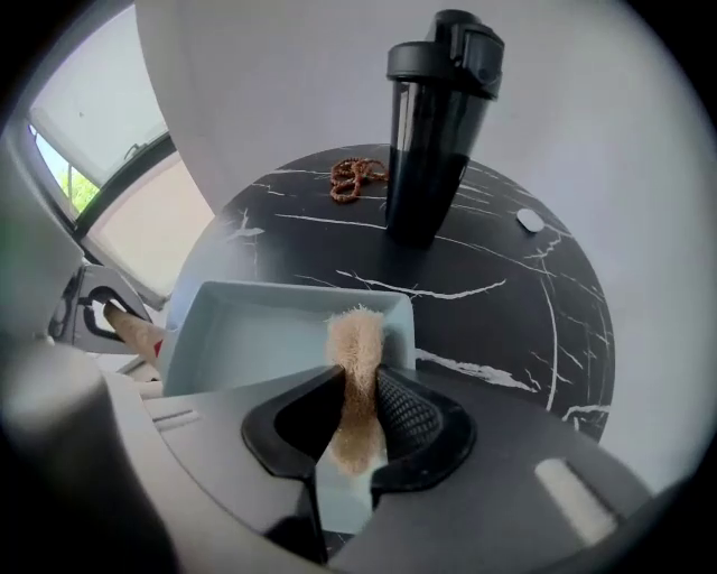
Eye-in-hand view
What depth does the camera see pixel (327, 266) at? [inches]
About 7.5 in
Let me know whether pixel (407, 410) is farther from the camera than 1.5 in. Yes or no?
Yes
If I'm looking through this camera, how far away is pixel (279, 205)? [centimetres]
About 26.2 cm
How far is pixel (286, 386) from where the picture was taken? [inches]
About 2.8 in
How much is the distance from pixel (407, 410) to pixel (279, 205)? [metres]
About 0.319 m
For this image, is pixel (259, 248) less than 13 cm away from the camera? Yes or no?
No
